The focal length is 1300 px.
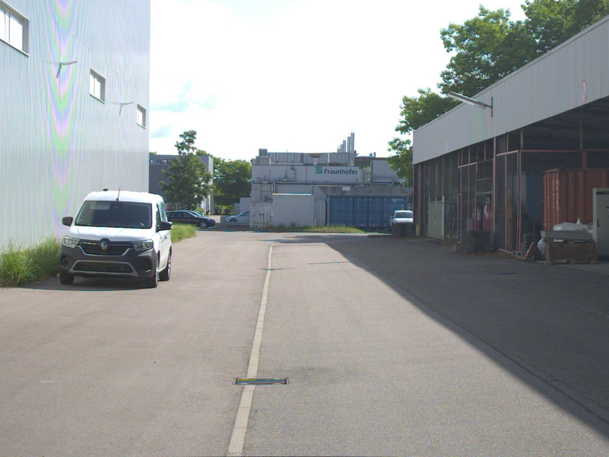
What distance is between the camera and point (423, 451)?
837 cm

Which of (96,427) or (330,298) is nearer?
(96,427)

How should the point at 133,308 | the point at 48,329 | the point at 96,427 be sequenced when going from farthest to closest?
1. the point at 133,308
2. the point at 48,329
3. the point at 96,427

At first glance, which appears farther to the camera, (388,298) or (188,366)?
(388,298)

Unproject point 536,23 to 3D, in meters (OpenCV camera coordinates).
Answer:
(13.65, -12.01, 77.14)

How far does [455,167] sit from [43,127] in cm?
2717

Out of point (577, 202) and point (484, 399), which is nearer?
point (484, 399)

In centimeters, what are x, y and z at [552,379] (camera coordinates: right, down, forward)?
(217, 131, 1144)

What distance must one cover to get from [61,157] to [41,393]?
2990cm

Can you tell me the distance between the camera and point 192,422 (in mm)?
9648

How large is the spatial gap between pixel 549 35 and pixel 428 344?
64424 millimetres

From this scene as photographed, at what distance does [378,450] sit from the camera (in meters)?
8.41

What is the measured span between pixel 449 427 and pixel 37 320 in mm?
9106

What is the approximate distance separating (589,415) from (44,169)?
96.6 feet

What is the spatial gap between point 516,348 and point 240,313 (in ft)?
21.1

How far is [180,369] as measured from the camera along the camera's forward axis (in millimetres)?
12772

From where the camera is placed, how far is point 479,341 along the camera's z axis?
49.1 feet

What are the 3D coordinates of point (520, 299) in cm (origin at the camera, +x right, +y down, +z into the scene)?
(351, 114, 2121)

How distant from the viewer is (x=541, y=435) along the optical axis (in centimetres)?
891

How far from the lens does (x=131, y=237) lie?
2375 centimetres

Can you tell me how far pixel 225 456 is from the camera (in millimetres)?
8374

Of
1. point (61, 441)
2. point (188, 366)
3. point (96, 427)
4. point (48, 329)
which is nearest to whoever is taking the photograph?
point (61, 441)

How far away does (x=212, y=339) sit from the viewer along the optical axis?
15.6 m
